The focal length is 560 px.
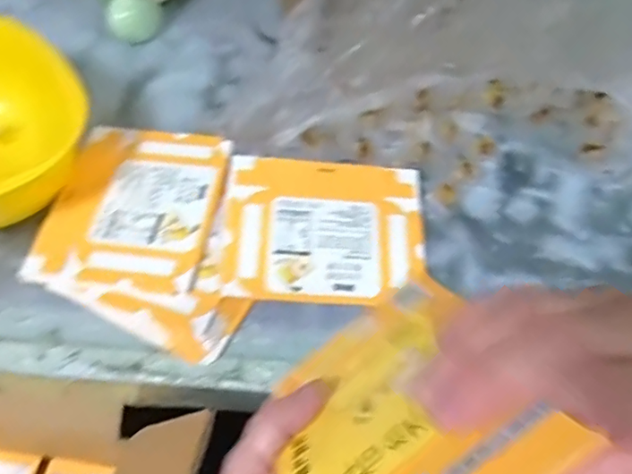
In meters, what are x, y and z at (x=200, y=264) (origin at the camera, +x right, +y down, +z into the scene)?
(-0.094, 0.022, 0.456)

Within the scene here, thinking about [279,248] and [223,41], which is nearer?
[279,248]

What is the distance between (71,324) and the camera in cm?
44.6

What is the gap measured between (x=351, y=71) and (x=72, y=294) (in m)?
0.304

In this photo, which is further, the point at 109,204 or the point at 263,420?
the point at 109,204

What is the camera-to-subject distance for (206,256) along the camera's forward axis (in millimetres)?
459

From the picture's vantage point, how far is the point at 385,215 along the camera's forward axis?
489mm

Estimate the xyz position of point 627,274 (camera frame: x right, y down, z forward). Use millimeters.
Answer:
(263, 31, 470)

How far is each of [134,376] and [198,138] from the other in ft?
0.747

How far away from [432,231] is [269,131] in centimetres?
17.3

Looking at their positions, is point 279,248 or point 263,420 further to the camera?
point 279,248

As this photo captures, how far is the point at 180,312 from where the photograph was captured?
0.436 meters

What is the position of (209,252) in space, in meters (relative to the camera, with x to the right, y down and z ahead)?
(-0.089, 0.013, 0.460)

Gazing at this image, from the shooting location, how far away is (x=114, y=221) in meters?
0.476

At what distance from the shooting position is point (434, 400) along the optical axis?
16.8 cm

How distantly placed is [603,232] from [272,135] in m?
0.308

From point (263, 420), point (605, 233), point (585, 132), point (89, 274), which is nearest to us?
point (263, 420)

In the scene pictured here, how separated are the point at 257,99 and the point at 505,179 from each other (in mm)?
246

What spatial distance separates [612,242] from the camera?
1.603 ft

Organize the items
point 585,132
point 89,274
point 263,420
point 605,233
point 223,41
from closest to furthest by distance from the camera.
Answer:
point 263,420, point 89,274, point 605,233, point 585,132, point 223,41

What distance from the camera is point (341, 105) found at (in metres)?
0.503

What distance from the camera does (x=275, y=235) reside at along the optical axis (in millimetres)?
472

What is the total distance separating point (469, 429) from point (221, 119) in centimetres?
42.9
